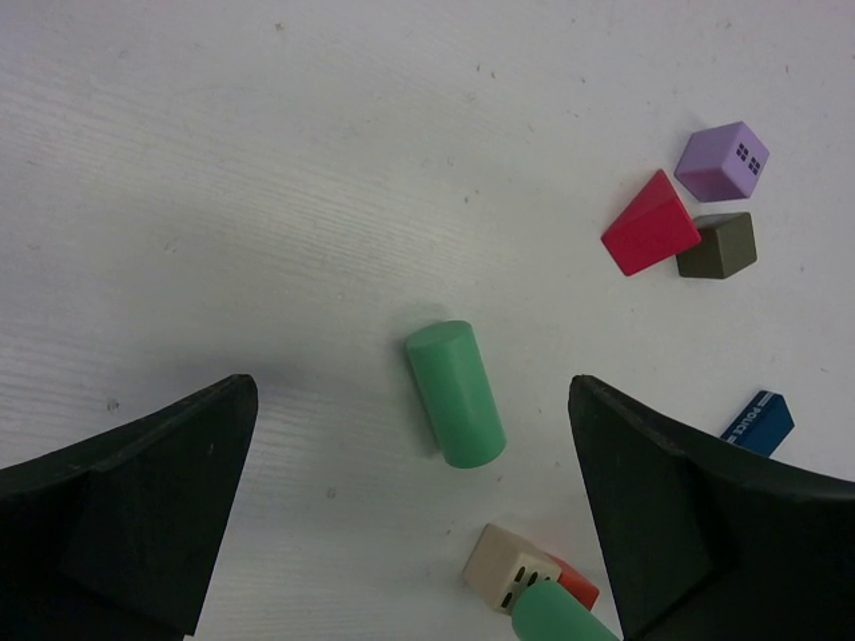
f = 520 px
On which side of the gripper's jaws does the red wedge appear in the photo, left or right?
Right

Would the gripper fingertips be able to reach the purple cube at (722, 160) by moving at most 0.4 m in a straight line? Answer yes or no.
Yes

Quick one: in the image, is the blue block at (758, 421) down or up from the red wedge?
Down

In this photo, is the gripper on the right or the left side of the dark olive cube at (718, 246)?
Left

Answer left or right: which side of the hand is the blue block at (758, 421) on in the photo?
Right

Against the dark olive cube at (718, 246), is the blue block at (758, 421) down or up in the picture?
Down

